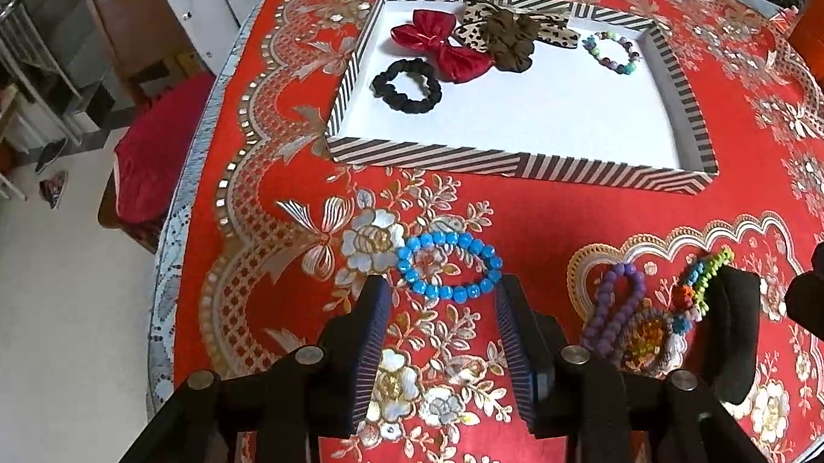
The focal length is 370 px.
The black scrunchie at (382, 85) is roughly 5.2 cm across.
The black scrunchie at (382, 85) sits 32.6 cm from the camera.
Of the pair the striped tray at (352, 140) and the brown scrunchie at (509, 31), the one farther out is the brown scrunchie.
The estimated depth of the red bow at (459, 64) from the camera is 33.9 cm.
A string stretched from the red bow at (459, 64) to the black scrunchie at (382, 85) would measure 7.6 cm.
